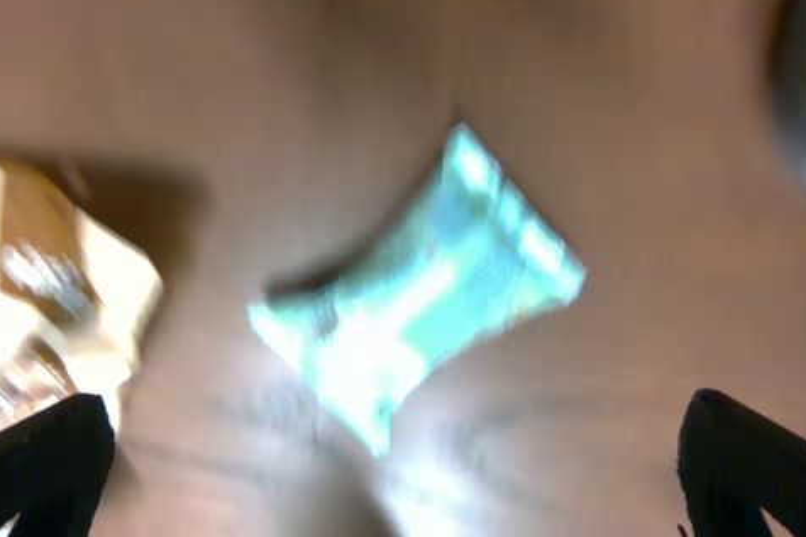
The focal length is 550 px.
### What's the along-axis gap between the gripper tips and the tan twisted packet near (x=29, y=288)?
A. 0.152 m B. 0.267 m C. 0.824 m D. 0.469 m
A.

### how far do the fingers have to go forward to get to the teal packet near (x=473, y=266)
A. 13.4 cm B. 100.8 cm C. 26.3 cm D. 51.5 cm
A.

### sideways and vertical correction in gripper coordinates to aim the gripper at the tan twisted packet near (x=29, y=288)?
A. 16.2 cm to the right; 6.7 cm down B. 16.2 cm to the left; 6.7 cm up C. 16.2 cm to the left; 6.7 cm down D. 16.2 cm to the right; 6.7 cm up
C.

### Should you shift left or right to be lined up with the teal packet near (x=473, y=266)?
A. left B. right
B.

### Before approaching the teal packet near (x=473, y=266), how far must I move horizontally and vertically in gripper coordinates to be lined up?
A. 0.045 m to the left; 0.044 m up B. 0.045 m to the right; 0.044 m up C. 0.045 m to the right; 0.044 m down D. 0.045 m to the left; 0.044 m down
C.

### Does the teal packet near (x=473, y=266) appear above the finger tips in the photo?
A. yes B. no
A.

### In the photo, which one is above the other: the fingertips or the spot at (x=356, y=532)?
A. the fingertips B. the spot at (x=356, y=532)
A.

